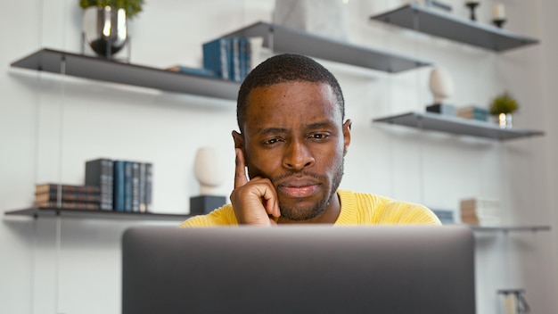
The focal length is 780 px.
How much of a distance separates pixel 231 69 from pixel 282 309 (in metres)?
2.42

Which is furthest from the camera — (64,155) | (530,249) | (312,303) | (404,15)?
(530,249)

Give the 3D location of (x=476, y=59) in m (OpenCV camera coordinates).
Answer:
(1.13, -0.56, 4.44)

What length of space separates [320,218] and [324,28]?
2048 mm

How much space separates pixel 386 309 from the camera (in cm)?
64

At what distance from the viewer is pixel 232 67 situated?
3016 mm

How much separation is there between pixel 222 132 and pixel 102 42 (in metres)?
0.72

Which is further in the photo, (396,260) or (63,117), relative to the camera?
(63,117)

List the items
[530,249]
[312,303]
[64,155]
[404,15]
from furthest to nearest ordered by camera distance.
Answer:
[530,249] > [404,15] > [64,155] > [312,303]

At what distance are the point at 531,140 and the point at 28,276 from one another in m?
3.07

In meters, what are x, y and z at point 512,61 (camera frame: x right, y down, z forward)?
(1.38, -0.56, 4.61)

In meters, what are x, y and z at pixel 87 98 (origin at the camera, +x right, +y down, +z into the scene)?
(-0.70, -0.21, 2.84)

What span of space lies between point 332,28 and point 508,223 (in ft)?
5.83

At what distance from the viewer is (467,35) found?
13.7 ft

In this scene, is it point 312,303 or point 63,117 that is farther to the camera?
point 63,117

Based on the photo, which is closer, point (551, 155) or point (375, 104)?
point (375, 104)

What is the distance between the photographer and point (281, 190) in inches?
54.7

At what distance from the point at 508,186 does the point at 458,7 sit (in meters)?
1.06

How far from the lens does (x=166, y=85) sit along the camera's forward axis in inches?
116

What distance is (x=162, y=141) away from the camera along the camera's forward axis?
303 centimetres

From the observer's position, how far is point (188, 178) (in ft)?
10.2

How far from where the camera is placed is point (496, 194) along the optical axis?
4.41 metres

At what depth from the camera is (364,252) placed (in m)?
0.65
